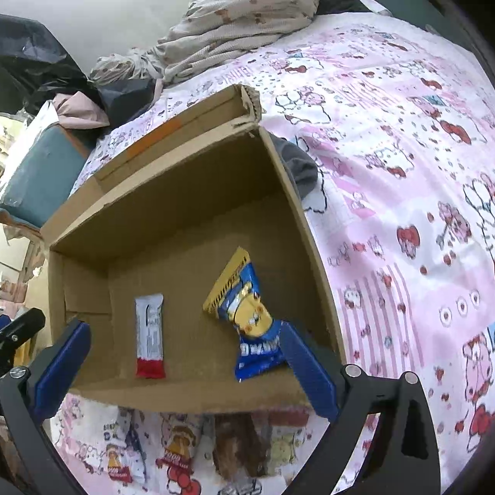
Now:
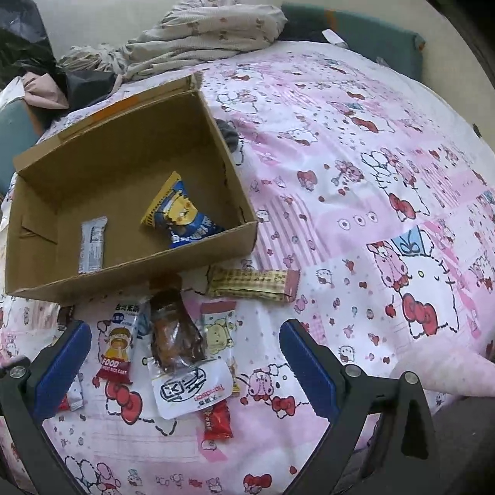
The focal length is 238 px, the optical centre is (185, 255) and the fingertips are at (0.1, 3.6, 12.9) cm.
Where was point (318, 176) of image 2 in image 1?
[421, 234]
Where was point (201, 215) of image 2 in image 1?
[276, 324]
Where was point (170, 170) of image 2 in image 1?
[235, 236]
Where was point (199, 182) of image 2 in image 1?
[275, 261]
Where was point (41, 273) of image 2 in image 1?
[98, 356]
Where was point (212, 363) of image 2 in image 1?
[271, 478]
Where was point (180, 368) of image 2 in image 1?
[239, 480]
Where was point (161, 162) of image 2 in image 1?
[223, 218]
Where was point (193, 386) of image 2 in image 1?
out of view
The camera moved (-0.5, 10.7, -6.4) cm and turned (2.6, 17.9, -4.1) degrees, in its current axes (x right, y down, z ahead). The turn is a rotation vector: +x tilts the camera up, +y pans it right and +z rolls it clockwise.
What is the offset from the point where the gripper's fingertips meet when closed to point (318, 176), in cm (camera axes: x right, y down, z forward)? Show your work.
Same point in image 1: (421, 234)
Lens distortion: too large to triangulate
Depth by eye ≈ 26.7 cm
Right of the camera ≈ 17.7 cm
Down from the camera ≈ -10.5 cm
Offset = (right, down, depth) - fingertips = (17.7, -10.5, 26.7) - (0.1, 3.6, 12.9) = (17.6, -14.1, 13.8) cm
Is that point where the fingertips would close? no
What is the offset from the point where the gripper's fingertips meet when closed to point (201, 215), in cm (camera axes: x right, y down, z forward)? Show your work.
Same point in image 1: (276, 324)
Lens distortion: small
Without the rotation = (276, 324) rotated by (-2.6, -17.9, 4.1) degrees = (193, 335)
Shift in y = 335 - 215 = 120 px
Pixels from centre = 335 - 255 = 80 px
Depth = (focal length · move down - pixels from centre · move ahead) / shift = (238 · 10.7 - 80 · (-6.4)) / 120 = (2546.6 - (-512)) / 120 = 3058.6 / 120 = 25.5 cm
Right of the camera = (x - centre x) · depth / focal length = (201 - 185) · 25.5 / 238 = 1.7 cm
Down from the camera = (y - centre y) · depth / focal length = (215 - 255) · 25.5 / 238 = -4.3 cm
Offset = (right, down, depth) - fingertips = (1.7, -4.3, 25.5) - (0.1, 3.6, 12.9) = (1.6, -7.9, 12.6) cm
Is that point where the fingertips would close? no
